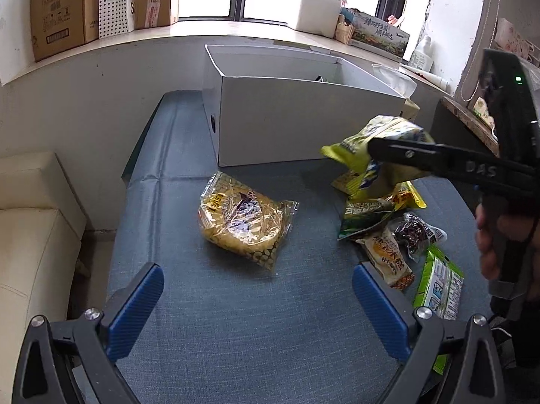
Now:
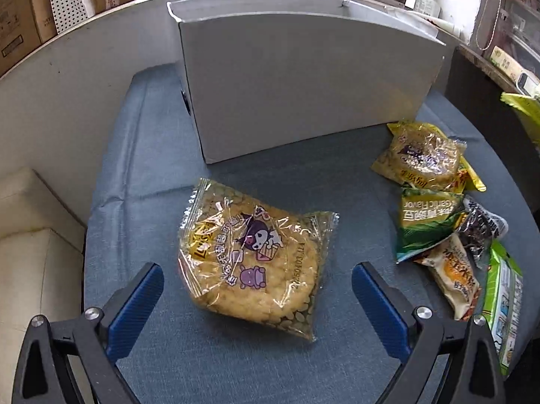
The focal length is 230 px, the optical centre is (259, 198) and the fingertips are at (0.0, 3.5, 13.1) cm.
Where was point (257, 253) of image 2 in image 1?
[246, 214]
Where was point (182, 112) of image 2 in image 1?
[205, 130]
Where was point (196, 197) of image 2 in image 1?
[212, 181]
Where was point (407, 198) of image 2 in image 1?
[350, 201]
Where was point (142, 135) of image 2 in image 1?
[174, 140]
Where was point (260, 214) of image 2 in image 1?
[250, 195]
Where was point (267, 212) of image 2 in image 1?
[255, 195]
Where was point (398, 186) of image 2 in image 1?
[347, 196]
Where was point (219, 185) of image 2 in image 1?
[228, 177]
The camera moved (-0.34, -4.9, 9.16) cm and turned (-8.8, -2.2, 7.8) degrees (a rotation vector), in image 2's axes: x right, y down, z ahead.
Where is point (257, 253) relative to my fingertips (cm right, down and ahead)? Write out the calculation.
In image 1: (246, 214)
Lens distortion: small
With the camera's turn undone = (246, 214) rotated by (8.8, 2.2, -7.8) degrees = (255, 180)
Disparity in y = 180 - 253 = -73 px
Pixels from centre = 180 - 198 = -18 px
Depth = (focal length * move down - pixels from centre * move ahead) / disparity = (230 * (-4.9) - (-18) * 9.16) / (-73) = (-1127 - (-164.88)) / (-73) = -962.12 / (-73) = 13.2 cm
Right of the camera = (x - centre x) * depth / focal length = (257 - 259) * 13.2 / 230 = -0.1 cm
Down from the camera = (y - centre y) * depth / focal length = (253 - 198) * 13.2 / 230 = 3.2 cm
Offset = (right, down, depth) - fingertips = (-0.1, 3.2, 13.2) - (0.0, 3.5, 13.1) = (-0.1, -0.3, 0.1) cm
Would closing now pinch that exact spot? yes
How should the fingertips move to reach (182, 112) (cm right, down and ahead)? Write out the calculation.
In image 1: (205, 130)
Lens distortion: too large to triangulate
Depth by eye ≈ 23.7 cm
Right of the camera ≈ -8.7 cm
Down from the camera ≈ -9.7 cm
Offset = (right, down, depth) - fingertips = (-8.7, -9.7, 23.7) - (0.0, 3.5, 13.1) = (-8.7, -13.2, 10.6) cm
Would closing now pinch that exact spot? no
